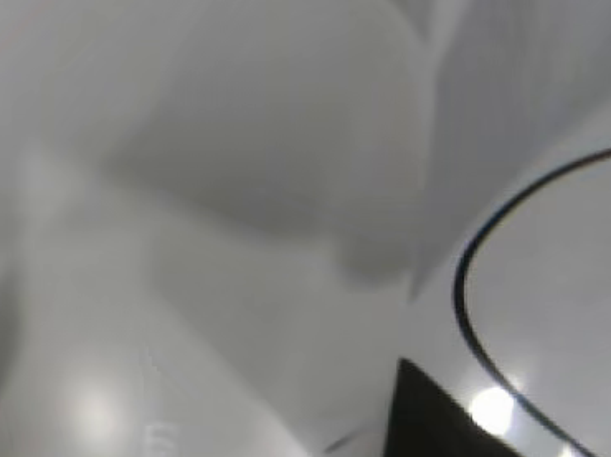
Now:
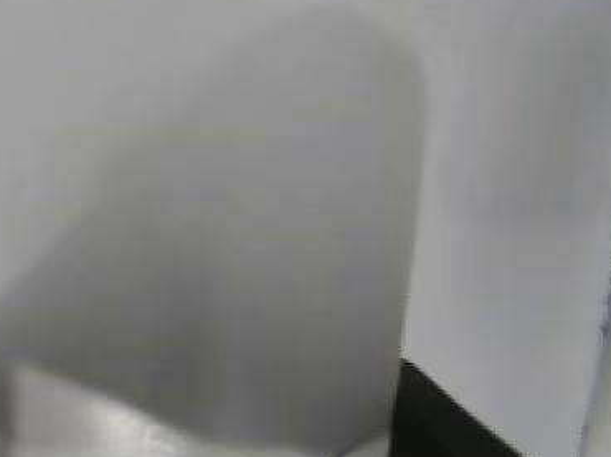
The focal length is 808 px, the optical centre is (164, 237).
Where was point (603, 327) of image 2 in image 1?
out of view
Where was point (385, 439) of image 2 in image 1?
on the gripper
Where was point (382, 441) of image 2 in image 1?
on the gripper
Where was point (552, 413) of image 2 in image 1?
out of view
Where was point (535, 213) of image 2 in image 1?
out of view
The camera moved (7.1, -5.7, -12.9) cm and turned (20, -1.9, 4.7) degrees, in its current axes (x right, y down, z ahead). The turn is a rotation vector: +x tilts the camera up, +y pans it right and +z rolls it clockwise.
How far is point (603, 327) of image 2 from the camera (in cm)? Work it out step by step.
Match in image 1: out of view, so can't triangulate
Depth by eye ≈ 23.9 cm
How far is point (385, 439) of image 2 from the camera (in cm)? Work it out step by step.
Match in image 1: it moves with the camera, so can't triangulate
Depth by eye ≈ 10.3 cm
